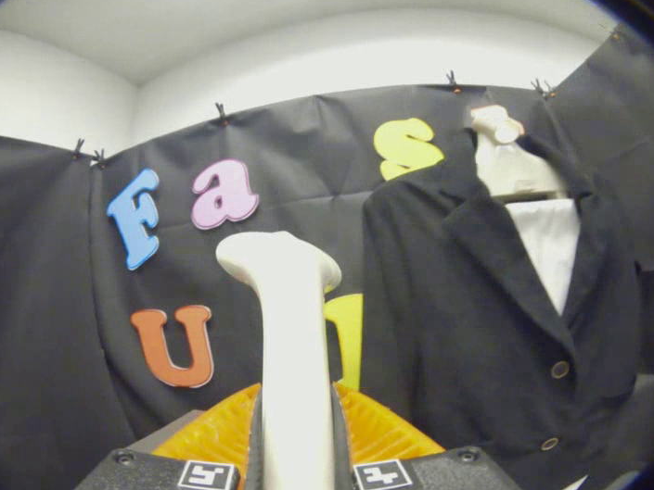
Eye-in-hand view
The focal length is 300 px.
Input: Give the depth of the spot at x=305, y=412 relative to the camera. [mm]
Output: Roughly 96 millimeters.
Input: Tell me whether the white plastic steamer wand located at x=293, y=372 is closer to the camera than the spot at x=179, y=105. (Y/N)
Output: Y.
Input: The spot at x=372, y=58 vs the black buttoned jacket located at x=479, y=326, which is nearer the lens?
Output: The black buttoned jacket located at x=479, y=326.
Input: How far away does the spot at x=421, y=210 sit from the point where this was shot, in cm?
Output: Roughly 31.4 centimeters.
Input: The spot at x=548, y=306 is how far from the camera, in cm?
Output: Roughly 24.0 centimeters.
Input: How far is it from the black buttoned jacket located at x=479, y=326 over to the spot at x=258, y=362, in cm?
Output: Roughly 64.9 centimeters.
